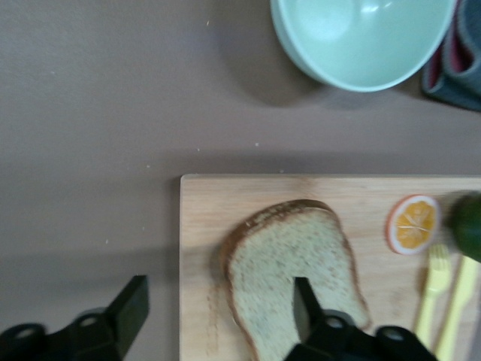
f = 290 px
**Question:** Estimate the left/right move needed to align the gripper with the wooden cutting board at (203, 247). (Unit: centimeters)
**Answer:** 1.9 centimeters to the left

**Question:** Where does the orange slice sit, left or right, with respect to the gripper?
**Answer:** right

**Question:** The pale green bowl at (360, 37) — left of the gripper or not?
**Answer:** no

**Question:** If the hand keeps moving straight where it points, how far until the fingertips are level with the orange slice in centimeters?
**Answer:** 10.3 centimeters

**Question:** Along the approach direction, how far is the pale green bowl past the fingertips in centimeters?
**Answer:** 7.3 centimeters

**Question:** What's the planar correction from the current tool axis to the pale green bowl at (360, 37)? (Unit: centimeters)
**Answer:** 10.1 centimeters to the right, 16.1 centimeters up

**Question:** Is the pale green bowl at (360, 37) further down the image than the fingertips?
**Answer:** no

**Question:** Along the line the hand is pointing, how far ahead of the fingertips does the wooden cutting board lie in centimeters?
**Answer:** 6.4 centimeters

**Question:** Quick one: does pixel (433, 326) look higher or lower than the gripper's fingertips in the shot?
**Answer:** lower

